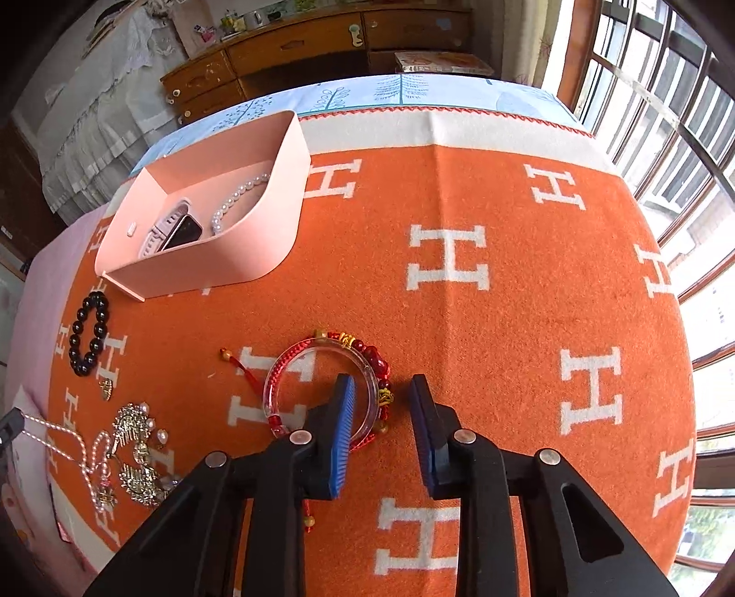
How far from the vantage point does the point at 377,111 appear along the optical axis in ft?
0.735

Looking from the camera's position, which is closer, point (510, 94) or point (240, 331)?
point (240, 331)

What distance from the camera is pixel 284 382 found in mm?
137

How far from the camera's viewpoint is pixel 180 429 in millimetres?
131

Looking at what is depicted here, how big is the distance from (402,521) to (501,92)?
1.360 ft

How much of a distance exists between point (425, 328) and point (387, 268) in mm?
40

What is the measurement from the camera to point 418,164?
18.6 centimetres

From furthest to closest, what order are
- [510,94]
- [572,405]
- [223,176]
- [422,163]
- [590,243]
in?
[510,94], [223,176], [422,163], [590,243], [572,405]

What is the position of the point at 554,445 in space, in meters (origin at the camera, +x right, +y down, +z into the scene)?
(0.087, 0.065, 0.110)

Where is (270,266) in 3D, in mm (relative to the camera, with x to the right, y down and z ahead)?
(-66, -30, 160)

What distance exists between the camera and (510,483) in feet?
0.201

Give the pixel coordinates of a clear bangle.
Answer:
[322,391]

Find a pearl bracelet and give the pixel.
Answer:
(241,189)

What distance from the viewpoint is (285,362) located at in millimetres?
140

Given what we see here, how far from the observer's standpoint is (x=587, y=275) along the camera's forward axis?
0.461ft

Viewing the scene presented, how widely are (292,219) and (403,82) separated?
0.262m

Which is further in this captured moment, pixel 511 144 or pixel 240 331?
pixel 511 144

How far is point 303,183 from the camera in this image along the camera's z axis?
0.182 m

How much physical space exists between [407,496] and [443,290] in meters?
0.105
